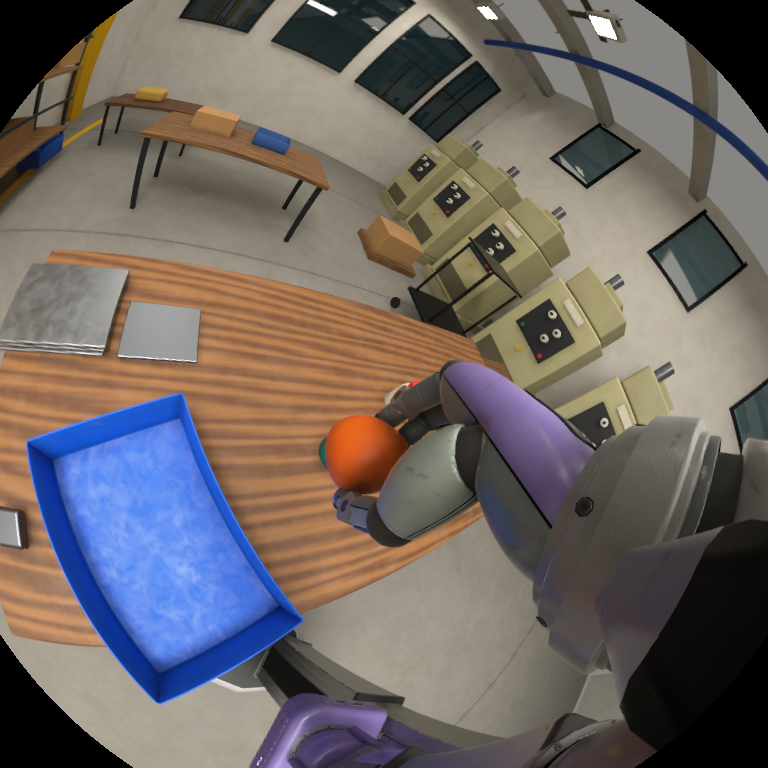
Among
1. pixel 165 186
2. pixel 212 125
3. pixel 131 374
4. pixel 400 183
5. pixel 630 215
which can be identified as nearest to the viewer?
pixel 131 374

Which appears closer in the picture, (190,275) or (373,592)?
(190,275)

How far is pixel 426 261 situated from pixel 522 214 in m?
1.956

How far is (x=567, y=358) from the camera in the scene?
274.4 cm

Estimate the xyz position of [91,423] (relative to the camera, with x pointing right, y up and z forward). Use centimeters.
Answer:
(-57.3, -7.7, 31.8)

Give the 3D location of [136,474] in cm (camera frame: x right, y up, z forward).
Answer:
(-57.2, -20.9, 43.2)

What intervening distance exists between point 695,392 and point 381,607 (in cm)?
488.3

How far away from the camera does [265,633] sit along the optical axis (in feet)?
1.240

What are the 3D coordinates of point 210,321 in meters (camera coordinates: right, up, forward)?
(-0.552, 0.199, 0.744)

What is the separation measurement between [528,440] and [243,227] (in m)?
3.010

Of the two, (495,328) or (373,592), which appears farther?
(495,328)

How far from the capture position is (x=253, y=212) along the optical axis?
2387 mm

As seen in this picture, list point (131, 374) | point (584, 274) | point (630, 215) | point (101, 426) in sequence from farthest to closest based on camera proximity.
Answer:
point (630, 215) > point (584, 274) > point (131, 374) > point (101, 426)

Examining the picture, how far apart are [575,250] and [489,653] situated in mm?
5889

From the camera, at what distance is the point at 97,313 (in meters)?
0.449

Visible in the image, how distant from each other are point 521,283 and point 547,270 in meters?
0.492

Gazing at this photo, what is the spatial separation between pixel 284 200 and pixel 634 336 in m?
5.442

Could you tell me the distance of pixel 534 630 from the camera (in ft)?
7.104

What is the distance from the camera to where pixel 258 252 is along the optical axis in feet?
7.175

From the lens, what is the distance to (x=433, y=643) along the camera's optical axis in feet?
4.753

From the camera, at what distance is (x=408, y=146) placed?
17.305 ft

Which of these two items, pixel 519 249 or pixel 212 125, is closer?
pixel 212 125

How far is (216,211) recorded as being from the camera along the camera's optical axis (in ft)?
6.681
